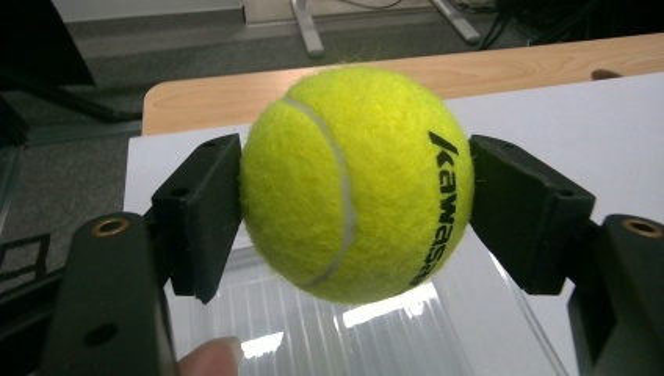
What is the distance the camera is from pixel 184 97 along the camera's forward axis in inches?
13.86

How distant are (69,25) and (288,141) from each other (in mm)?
1936

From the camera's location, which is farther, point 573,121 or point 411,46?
point 411,46

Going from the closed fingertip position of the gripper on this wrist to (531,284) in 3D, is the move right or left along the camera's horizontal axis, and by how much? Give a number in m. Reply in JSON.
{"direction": "right", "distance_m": 0.043}

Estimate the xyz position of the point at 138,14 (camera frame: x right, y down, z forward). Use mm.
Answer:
(-872, -781, 1519)

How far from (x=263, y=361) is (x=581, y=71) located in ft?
1.66

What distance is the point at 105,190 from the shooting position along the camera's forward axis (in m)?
1.03

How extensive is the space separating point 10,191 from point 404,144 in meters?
1.32

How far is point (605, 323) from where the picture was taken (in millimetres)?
65

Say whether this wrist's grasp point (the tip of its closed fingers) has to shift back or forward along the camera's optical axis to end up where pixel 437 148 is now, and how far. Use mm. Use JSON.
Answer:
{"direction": "back", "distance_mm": 38}

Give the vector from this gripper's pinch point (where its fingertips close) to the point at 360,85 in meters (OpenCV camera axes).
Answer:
(0.002, -0.017, -0.035)

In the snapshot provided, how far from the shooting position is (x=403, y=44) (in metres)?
1.62

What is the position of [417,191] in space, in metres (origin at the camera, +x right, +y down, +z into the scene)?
(0.017, 0.001, 0.068)

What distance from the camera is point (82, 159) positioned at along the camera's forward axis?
1085 mm

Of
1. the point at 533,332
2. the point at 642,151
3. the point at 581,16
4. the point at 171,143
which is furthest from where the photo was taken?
the point at 581,16

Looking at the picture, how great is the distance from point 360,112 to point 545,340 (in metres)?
0.22

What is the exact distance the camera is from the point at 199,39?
1509mm

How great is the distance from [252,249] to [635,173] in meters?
0.34

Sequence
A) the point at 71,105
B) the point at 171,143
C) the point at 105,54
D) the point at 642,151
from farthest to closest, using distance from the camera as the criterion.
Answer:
the point at 105,54, the point at 71,105, the point at 642,151, the point at 171,143

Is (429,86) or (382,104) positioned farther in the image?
(429,86)

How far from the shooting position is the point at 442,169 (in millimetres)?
70

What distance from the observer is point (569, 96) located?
367 mm

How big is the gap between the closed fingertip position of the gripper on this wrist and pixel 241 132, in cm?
21.0

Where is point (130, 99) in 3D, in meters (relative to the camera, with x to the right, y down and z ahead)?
(-0.753, -0.332, 1.263)

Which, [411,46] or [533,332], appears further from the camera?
[411,46]

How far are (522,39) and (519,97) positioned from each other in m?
1.70

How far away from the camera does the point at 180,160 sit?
10.87 inches
